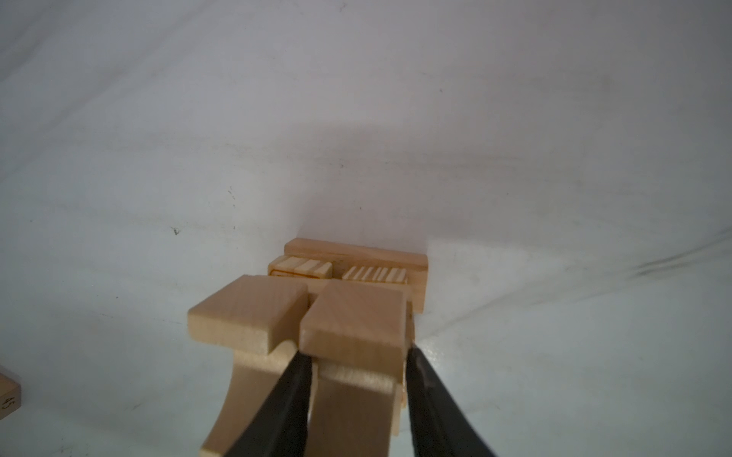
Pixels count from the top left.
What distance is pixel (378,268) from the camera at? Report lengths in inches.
About 5 in

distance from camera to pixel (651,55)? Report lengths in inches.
About 4 in

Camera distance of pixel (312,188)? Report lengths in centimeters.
About 14 cm

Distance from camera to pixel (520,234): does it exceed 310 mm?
Nope

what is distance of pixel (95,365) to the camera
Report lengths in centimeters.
About 20 cm

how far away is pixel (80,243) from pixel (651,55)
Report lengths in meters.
About 0.34 m

